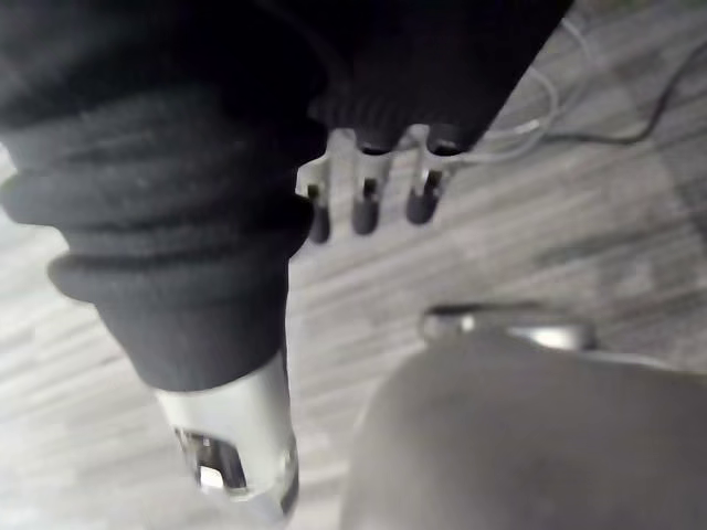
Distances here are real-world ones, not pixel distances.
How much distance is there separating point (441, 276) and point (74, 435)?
815 millimetres

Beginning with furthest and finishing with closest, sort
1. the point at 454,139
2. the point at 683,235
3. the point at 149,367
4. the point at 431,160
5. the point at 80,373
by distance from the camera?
the point at 80,373 > the point at 683,235 > the point at 431,160 > the point at 454,139 > the point at 149,367

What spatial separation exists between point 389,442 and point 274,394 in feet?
0.285

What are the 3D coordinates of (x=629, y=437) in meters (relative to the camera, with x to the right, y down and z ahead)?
(0.101, 0.058, 0.118)

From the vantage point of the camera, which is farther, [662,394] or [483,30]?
[662,394]

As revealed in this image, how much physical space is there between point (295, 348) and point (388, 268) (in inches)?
8.50

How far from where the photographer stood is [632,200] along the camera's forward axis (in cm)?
48.2

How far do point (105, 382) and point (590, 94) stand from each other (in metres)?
1.029

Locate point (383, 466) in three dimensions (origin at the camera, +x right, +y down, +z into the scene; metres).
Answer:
(0.016, 0.080, 0.139)

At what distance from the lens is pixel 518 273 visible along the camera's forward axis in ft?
1.699

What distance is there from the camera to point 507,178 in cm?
54.1

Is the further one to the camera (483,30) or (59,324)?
(59,324)

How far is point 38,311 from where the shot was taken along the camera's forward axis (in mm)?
788

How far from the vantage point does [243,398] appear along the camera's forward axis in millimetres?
72

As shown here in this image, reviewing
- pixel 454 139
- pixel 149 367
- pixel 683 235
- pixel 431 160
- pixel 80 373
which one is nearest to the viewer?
pixel 149 367

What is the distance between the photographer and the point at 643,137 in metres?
0.487

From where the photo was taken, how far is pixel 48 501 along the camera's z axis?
2.254ft

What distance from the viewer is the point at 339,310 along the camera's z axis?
0.575 m

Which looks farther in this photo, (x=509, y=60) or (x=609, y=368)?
(x=609, y=368)

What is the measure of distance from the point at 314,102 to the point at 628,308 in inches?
22.52

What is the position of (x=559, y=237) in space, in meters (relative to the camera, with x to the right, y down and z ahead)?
(0.324, -0.056, 0.507)

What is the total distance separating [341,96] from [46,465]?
1010 mm

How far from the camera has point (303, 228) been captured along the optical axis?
0.219 ft
